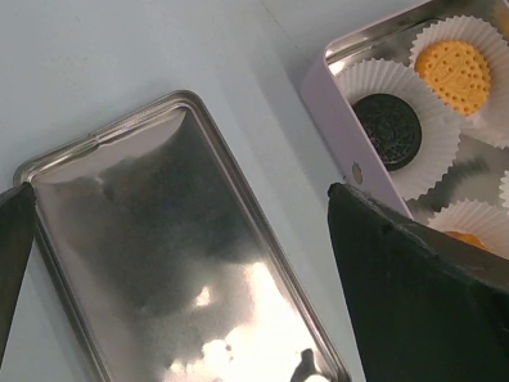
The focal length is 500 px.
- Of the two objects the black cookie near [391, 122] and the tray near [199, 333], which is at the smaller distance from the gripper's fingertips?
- the tray
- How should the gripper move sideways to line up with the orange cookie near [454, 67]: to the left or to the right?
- right
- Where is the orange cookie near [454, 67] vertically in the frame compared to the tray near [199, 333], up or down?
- up
